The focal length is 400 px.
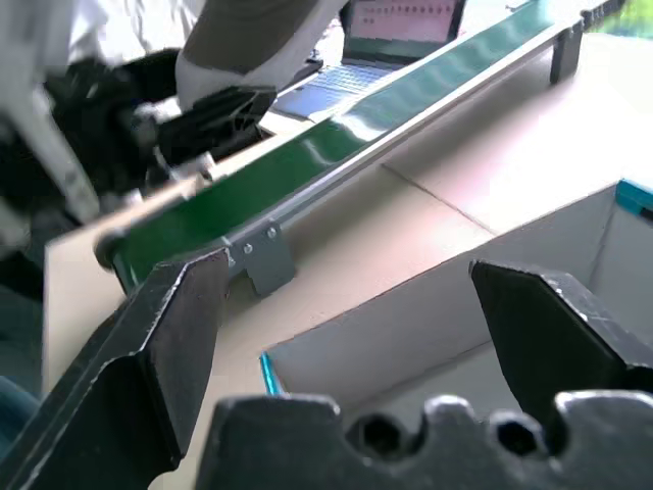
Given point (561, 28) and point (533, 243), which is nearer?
point (533, 243)

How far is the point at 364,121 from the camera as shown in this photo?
14.07 inches

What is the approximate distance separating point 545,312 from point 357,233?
321mm

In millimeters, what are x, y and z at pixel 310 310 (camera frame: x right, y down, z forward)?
(-9, 55, 333)

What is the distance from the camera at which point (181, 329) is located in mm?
70

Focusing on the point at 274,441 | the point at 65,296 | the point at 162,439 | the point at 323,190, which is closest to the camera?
the point at 274,441

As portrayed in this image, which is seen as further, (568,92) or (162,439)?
(568,92)

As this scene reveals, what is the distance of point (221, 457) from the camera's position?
0.044 meters

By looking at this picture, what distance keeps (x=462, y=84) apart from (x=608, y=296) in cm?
22.2

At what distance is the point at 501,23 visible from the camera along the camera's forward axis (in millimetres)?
454

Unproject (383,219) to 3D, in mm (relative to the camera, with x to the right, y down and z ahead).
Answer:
(61, -25, 401)

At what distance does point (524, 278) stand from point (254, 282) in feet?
0.913

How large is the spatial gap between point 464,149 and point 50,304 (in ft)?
1.560

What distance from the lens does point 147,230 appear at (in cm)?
32.6

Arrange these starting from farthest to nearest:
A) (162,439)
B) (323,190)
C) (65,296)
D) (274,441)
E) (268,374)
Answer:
(65,296)
(323,190)
(268,374)
(162,439)
(274,441)

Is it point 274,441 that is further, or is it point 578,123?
point 578,123

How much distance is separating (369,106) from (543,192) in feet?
0.595

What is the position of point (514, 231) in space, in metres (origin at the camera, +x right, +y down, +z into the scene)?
(0.106, -0.007, 0.221)

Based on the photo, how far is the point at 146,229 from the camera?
32.7cm

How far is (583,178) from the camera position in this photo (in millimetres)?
376

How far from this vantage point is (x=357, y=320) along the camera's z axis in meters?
0.213

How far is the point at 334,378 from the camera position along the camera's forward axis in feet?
0.763

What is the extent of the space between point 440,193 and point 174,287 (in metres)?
0.375
